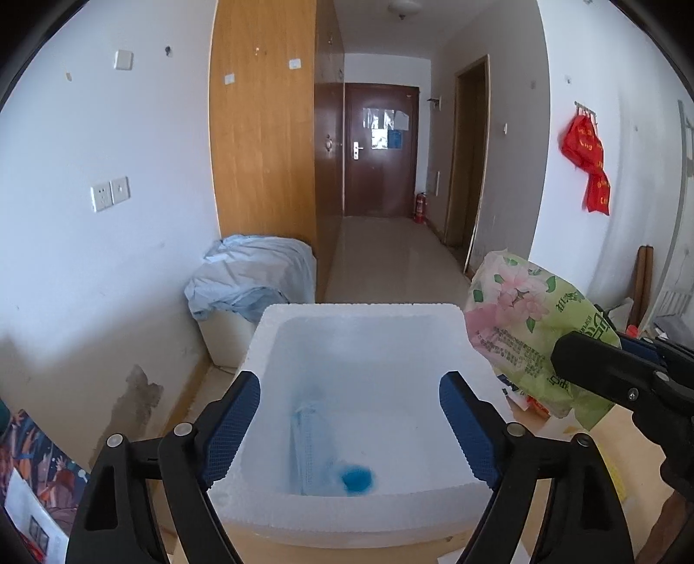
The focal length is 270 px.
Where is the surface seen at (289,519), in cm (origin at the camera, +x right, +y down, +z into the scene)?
(-2.6, 9.8, 8.9)

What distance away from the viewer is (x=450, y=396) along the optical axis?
0.098m

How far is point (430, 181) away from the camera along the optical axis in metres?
3.301

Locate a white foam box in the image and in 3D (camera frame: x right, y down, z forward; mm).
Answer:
(364, 508), at (7, 93, 94)

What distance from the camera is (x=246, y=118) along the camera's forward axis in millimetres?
1076

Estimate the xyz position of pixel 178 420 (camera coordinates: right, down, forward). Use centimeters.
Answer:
(-79.6, 55.4, 97.3)

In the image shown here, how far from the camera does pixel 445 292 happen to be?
2.020 m

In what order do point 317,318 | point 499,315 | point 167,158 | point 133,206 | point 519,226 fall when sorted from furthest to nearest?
point 519,226, point 167,158, point 133,206, point 317,318, point 499,315

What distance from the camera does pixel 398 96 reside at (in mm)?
2826

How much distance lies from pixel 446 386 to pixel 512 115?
1.998 metres

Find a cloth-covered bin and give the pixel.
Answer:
(256,282)

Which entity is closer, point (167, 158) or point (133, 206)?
point (133, 206)

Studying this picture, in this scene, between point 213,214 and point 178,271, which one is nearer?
point 178,271

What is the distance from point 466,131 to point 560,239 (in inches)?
63.28

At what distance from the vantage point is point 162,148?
771 millimetres

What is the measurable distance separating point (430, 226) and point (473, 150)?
1365mm

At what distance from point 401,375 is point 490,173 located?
2079mm

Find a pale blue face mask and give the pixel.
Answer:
(310, 443)

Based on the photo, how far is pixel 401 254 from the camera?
263.0 centimetres

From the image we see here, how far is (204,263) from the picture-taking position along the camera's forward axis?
1.233m
